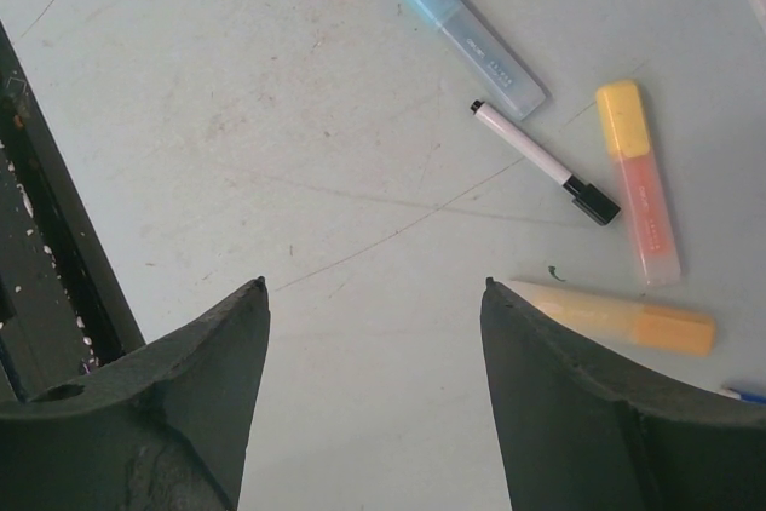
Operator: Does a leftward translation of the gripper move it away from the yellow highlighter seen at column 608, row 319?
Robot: Yes
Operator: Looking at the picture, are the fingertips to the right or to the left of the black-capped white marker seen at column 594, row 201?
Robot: left
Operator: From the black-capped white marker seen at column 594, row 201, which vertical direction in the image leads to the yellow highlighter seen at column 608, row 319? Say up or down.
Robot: down
